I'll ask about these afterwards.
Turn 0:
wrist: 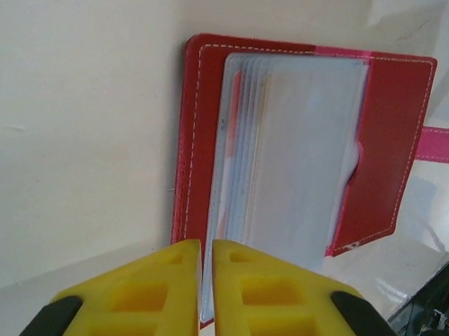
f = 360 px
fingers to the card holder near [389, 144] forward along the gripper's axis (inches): 3.6
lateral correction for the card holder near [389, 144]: right
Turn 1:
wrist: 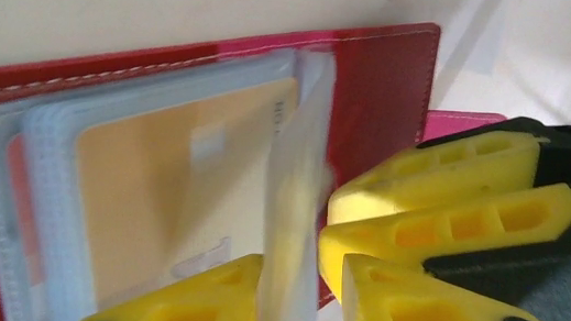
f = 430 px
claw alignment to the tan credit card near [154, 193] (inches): left by 1.1 and up by 0.9
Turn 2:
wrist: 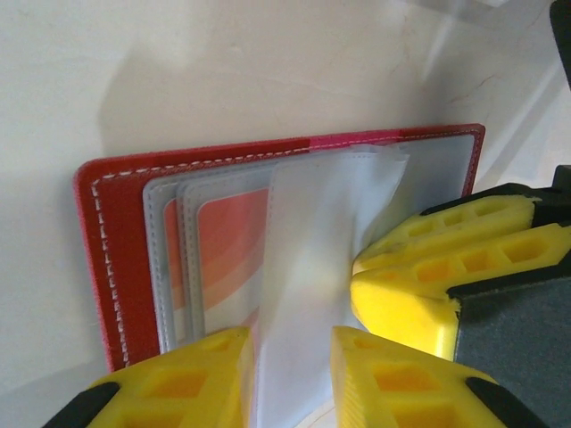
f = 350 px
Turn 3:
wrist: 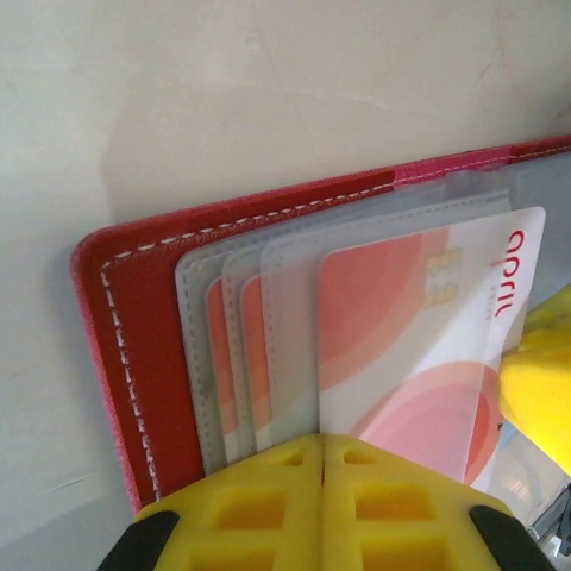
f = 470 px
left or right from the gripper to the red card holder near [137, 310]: left
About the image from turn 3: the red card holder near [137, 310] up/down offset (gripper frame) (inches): up by 1.6
